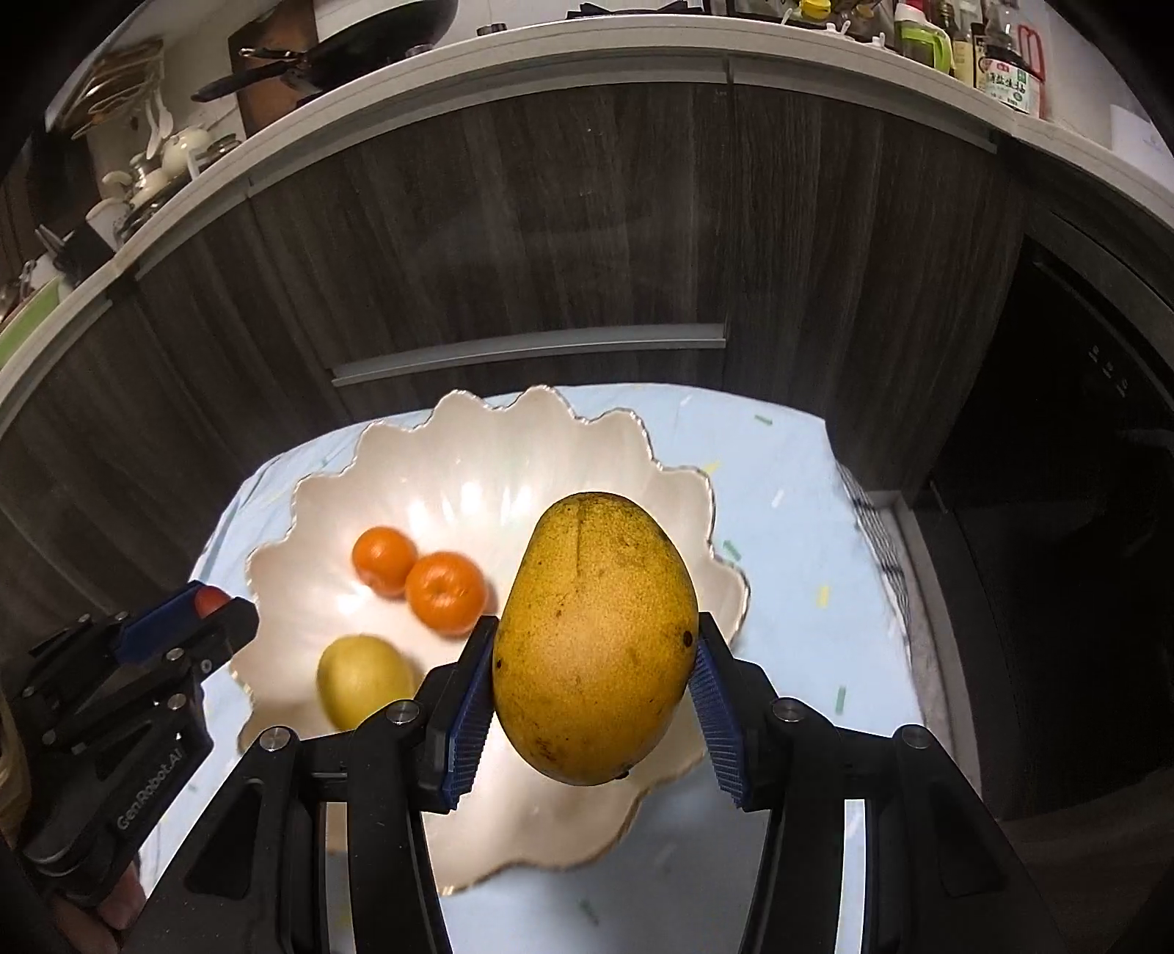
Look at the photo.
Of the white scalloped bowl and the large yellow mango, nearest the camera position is the large yellow mango.
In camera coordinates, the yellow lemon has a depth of 7.3 inches.
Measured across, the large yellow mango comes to 1.8 inches.
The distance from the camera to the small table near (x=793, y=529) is 10.4 inches.
